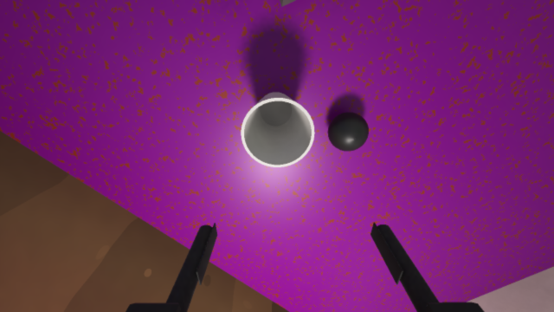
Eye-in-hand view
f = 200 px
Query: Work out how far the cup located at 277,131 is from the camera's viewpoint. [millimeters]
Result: 310 millimeters
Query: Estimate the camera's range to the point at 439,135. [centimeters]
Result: 34.4 centimeters
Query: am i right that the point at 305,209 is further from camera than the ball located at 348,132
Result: yes
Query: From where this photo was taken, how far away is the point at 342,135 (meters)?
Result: 0.283 meters
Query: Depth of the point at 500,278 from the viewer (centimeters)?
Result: 52.4 centimeters
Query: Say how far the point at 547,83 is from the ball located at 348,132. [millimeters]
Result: 326 millimeters
